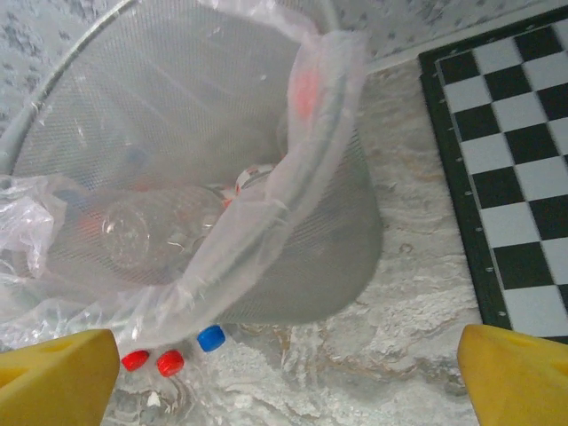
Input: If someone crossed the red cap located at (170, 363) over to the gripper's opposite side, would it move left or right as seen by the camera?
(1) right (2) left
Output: 1
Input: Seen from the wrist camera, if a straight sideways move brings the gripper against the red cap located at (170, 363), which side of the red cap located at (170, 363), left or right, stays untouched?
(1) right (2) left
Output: 2
